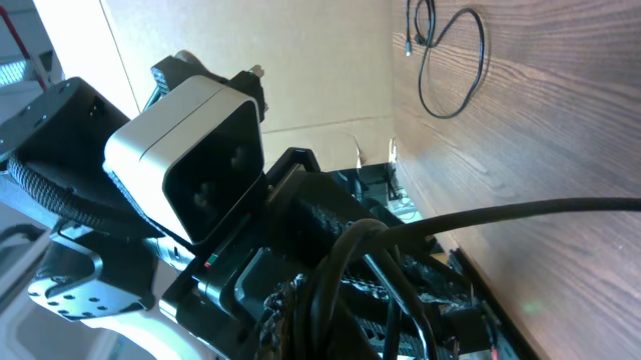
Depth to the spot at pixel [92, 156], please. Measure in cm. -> ~14.8 cm
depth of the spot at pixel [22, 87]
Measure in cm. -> ~230.7 cm
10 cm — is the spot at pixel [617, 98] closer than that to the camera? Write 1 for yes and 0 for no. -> 0
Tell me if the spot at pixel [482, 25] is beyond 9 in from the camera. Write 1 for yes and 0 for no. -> 1
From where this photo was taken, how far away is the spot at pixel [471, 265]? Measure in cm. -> ~58.8 cm
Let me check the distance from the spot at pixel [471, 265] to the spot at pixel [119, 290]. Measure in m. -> ~0.566 m
